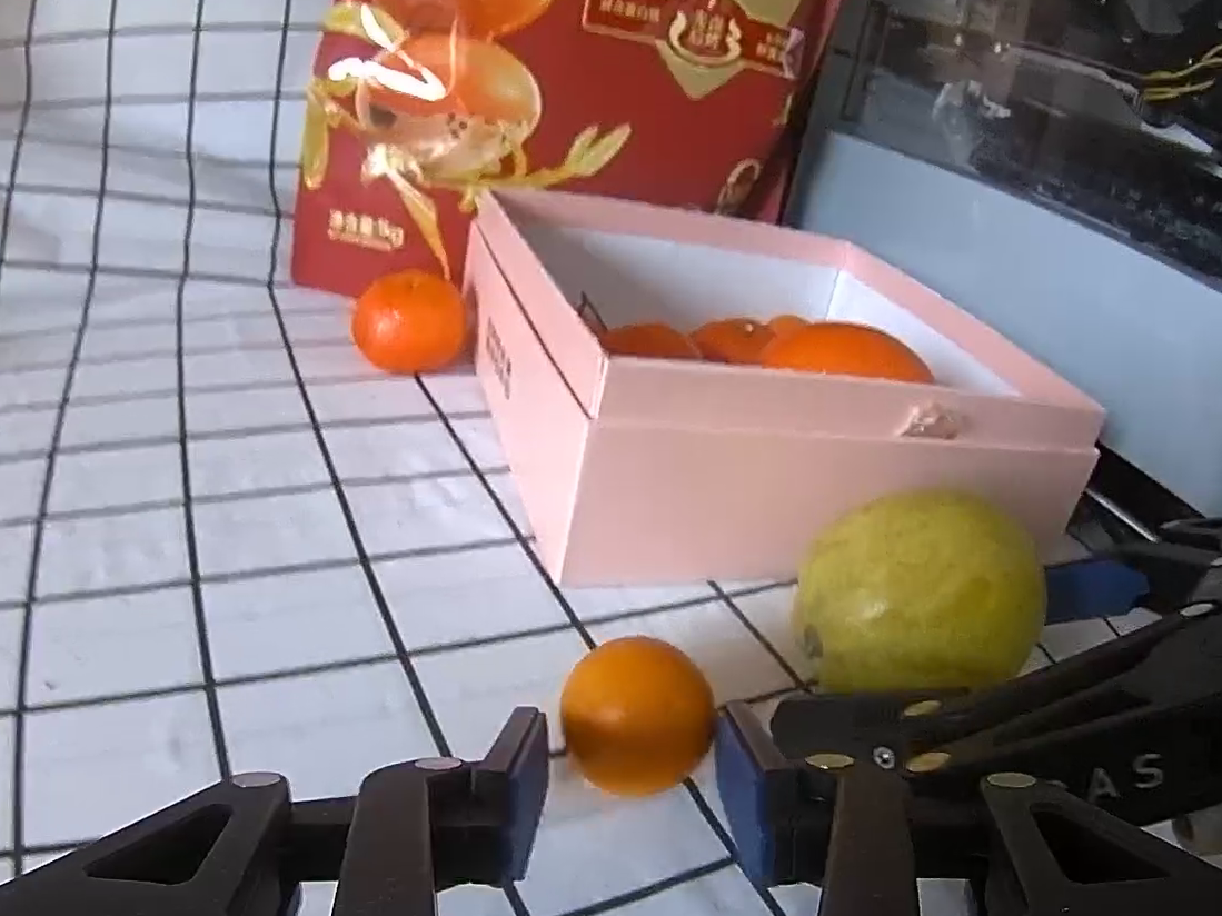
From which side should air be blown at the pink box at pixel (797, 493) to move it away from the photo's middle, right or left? left
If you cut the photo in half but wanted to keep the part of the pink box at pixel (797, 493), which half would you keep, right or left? right
